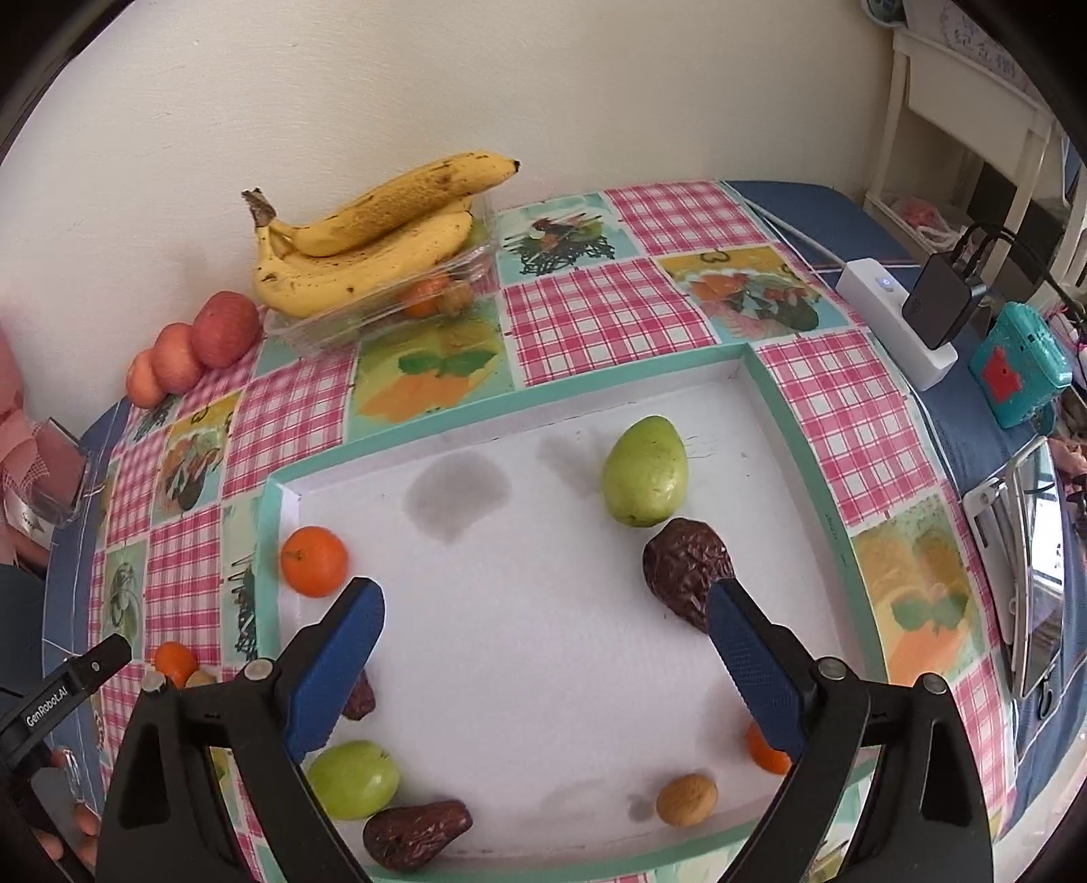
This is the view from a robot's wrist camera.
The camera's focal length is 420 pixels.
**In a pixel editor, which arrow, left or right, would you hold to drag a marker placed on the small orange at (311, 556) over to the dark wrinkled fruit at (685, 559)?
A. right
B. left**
A

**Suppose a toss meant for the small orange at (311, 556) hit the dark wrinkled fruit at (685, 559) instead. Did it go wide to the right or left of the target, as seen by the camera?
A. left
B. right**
B

